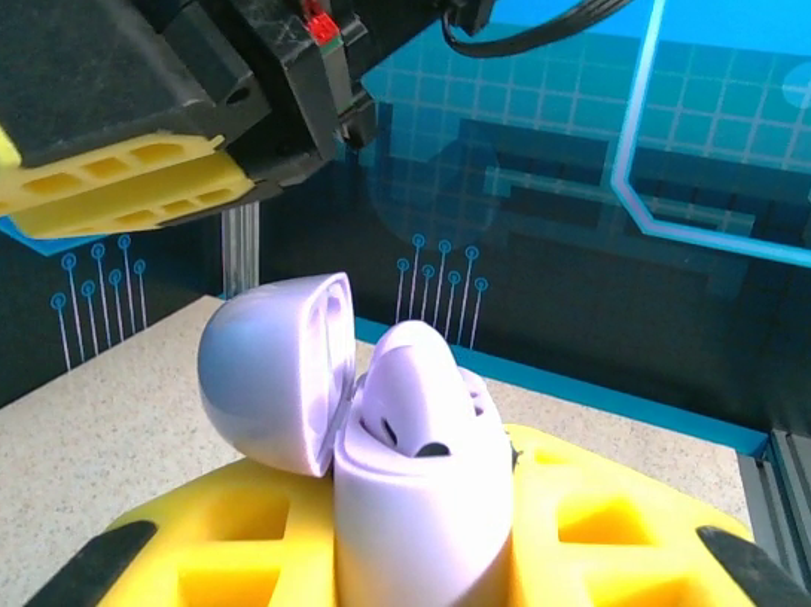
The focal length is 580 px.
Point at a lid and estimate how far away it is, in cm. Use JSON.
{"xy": [277, 347], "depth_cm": 6.5}
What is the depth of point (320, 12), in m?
0.116
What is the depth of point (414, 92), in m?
0.706
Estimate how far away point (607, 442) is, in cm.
61.2
